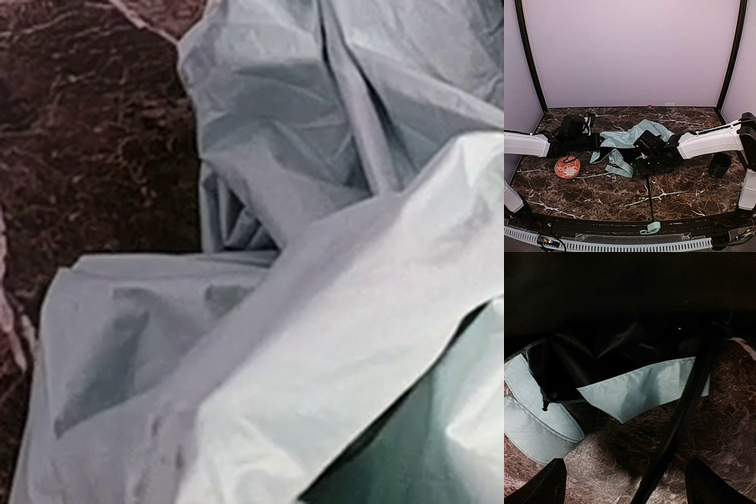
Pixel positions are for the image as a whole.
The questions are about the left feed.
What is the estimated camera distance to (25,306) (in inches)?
8.59

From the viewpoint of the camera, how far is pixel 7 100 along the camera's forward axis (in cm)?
23.5

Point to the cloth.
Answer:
[459, 281]

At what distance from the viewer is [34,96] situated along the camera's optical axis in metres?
0.24

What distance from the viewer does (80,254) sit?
232 mm

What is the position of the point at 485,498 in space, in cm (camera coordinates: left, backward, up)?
(-3.5, -10.8, -3.7)

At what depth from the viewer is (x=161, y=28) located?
11.00 inches

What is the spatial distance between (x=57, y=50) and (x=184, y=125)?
5.2 centimetres

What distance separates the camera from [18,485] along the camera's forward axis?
195 millimetres

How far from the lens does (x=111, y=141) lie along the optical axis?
0.827 ft

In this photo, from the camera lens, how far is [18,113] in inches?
9.31

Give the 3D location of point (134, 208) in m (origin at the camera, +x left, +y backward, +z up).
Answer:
(0.038, -0.248, 0.014)
